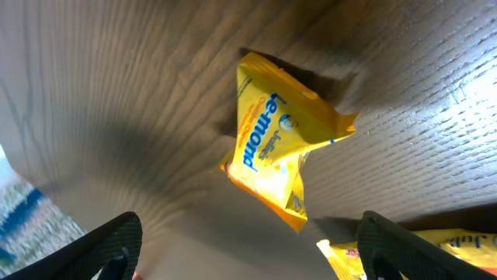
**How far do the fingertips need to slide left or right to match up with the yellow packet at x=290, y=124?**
I'd say 0.8 inches to the right.

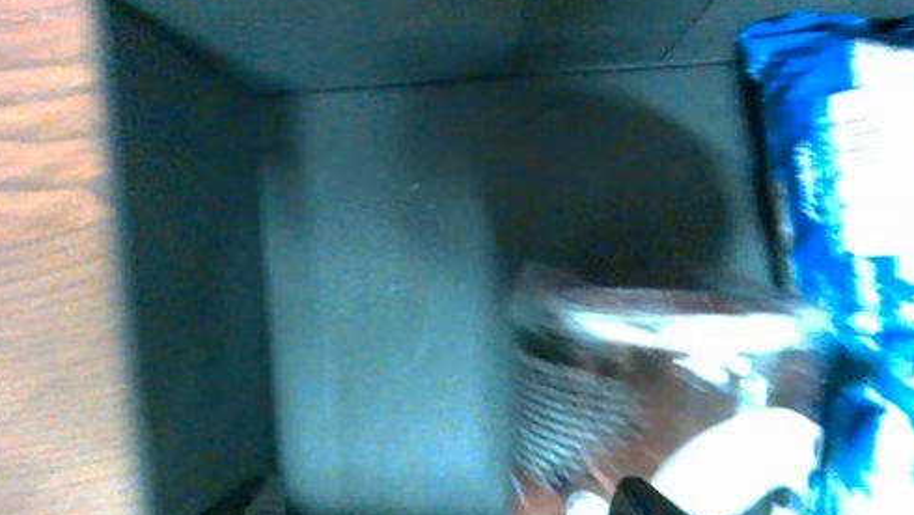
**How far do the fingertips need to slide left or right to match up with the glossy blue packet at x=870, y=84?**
I'd say 3.6 inches to the right.

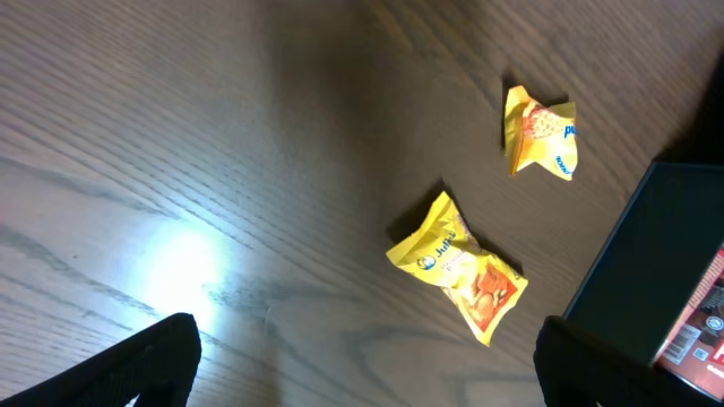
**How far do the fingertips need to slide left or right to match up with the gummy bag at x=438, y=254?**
I'd say 2.1 inches to the right.

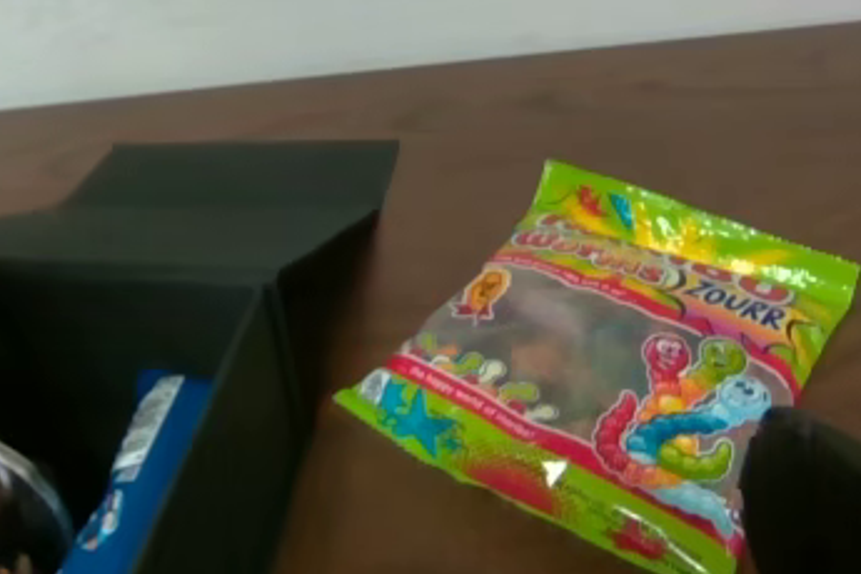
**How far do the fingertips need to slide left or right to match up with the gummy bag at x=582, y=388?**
I'd say 3.3 inches to the right.

